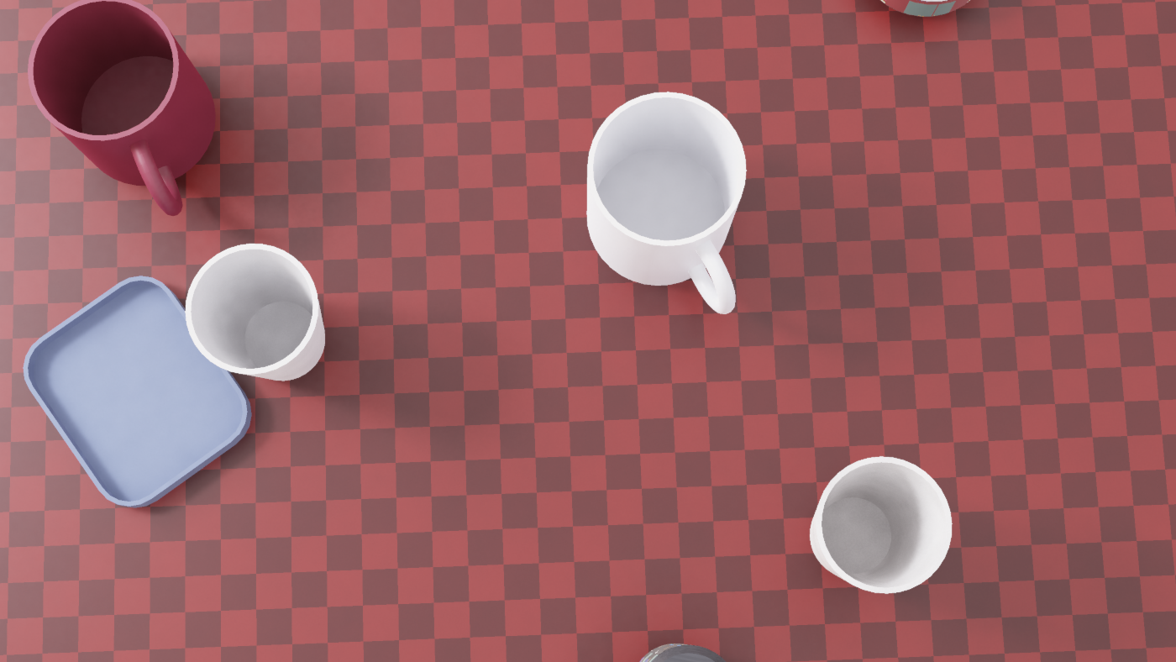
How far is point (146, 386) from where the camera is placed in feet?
3.468

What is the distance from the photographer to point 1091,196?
1.082 metres

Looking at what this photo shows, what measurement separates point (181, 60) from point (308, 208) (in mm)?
128

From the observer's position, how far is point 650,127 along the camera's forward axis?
3.386 feet

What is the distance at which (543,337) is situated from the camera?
41.97 inches

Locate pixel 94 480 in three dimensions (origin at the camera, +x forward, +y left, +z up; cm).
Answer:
(103.6, 29.1, -8.8)

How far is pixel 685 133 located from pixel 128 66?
1.150 feet

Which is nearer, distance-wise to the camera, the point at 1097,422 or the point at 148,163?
the point at 148,163

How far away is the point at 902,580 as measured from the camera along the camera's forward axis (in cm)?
95.1

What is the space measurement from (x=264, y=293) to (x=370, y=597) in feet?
0.627

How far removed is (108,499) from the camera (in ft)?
3.394

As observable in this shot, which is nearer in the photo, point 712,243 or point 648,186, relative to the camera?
point 712,243

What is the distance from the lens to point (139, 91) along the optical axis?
1.087 m

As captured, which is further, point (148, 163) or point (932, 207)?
point (932, 207)

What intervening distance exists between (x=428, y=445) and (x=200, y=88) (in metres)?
0.253

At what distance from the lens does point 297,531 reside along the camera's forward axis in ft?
3.431

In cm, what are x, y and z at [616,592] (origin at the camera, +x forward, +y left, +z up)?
(104.0, -1.7, -15.5)
